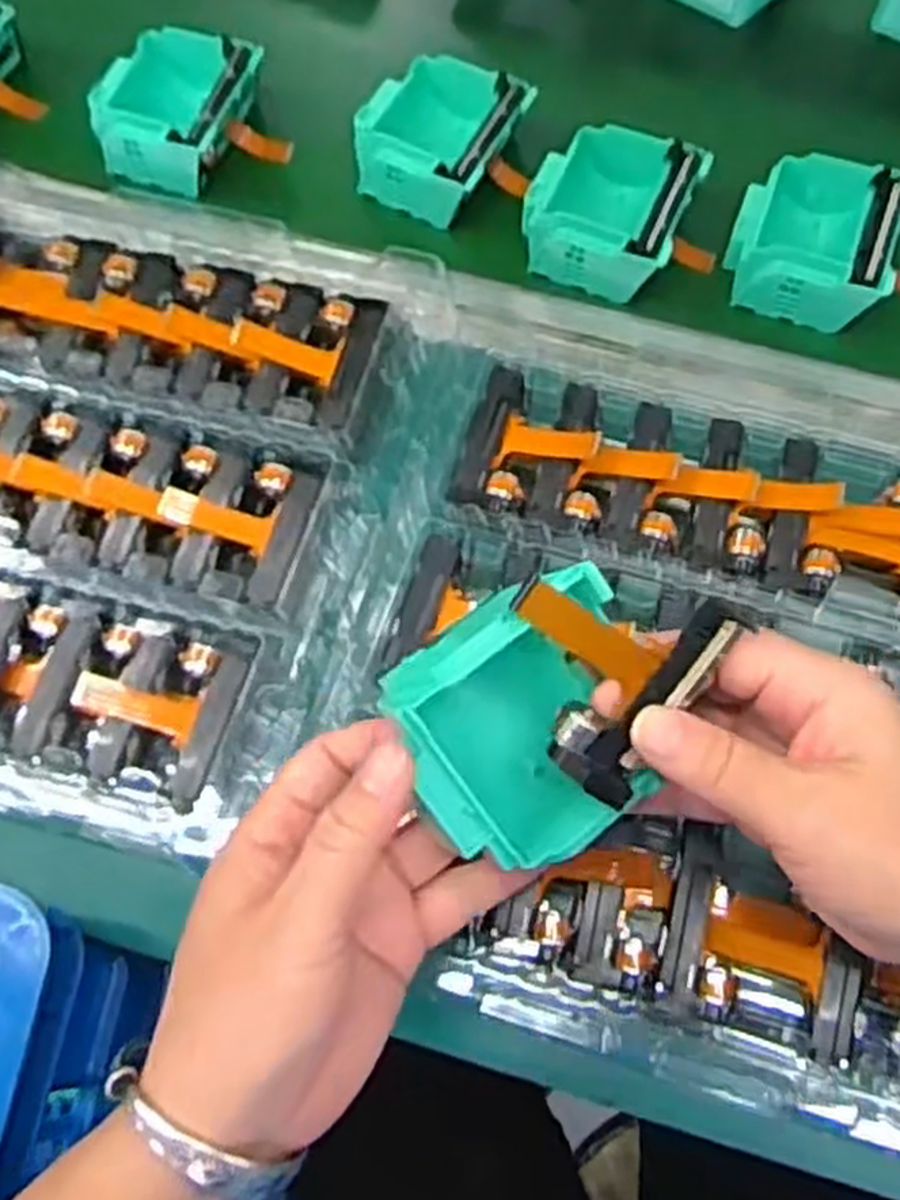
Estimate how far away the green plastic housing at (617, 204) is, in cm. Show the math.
Opposite edges: (637, 130), (570, 288)
True size ~ 8.5 cm
Apparent size = sqrt((637 - 570)**2 + (288 - 130)**2) = 172 px
Focal length ~ 1010 px
Distance from the camera = focal length * true size / apparent size = 1010 * 8.5 / 172 = 49.9 cm
